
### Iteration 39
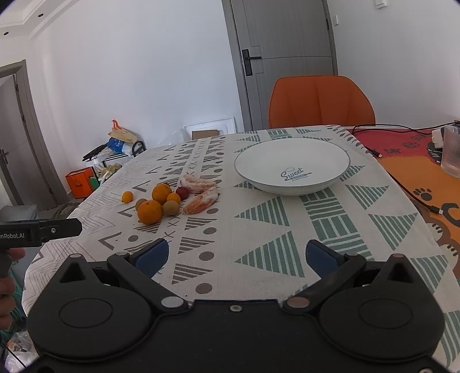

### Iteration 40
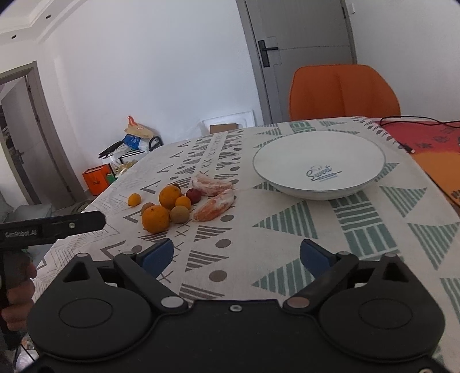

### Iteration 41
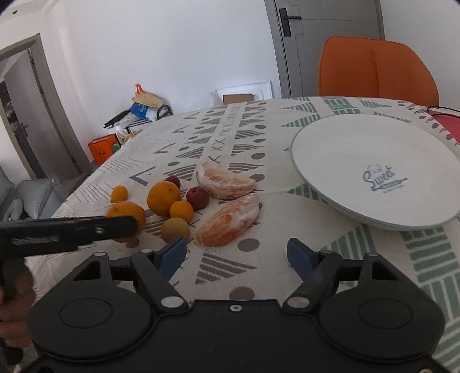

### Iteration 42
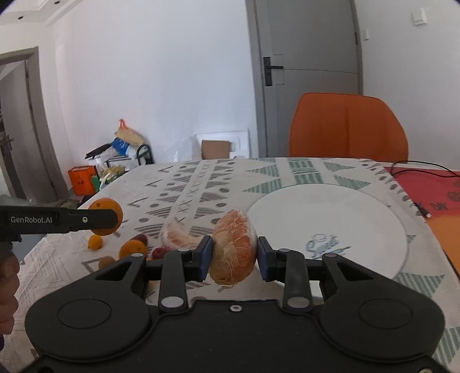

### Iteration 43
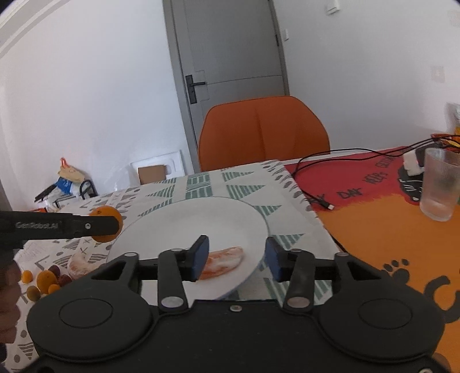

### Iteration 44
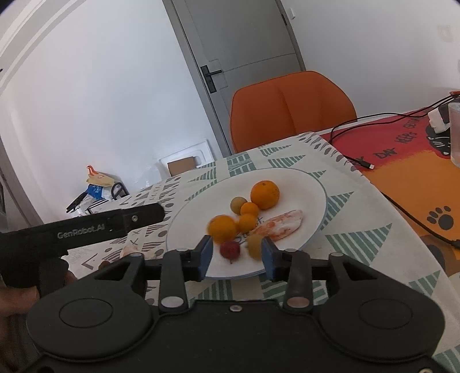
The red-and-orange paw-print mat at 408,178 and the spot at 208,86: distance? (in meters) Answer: around 1.59 m
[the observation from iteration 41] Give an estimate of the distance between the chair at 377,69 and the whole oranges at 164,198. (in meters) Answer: around 0.80 m
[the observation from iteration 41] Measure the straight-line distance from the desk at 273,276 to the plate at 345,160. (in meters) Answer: around 0.16 m
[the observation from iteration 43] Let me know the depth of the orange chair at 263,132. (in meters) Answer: around 0.79 m
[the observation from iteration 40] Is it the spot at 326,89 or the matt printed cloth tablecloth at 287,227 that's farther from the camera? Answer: the spot at 326,89
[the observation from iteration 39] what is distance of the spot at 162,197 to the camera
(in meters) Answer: around 0.36 m
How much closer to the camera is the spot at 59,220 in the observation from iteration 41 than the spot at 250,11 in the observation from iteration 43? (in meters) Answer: 1.17 m
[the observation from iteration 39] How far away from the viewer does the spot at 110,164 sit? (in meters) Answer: around 1.96 m
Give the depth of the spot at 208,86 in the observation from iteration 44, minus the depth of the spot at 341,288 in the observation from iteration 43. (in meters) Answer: 1.48 m
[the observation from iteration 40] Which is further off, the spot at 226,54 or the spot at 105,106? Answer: the spot at 105,106
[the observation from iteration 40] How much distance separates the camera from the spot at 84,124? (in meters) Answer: around 1.99 m
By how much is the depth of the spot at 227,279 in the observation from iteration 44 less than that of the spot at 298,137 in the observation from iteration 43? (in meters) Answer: 0.54 m
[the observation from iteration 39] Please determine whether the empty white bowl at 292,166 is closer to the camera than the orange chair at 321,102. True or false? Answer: true
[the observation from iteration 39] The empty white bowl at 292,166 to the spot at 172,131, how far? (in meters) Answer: around 1.74 m
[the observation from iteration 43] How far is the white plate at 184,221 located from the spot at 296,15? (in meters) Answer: around 1.46 m
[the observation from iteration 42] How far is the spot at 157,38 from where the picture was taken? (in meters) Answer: around 1.40 m
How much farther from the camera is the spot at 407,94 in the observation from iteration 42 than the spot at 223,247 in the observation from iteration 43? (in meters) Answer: 0.53 m
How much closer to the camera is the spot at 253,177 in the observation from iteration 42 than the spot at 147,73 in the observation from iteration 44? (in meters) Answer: 1.01 m
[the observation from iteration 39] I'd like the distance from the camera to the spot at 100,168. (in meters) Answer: around 1.97 m
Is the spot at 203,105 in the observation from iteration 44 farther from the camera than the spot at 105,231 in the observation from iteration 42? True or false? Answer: true
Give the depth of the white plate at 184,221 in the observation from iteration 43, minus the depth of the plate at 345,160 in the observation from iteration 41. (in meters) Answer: 0.09 m
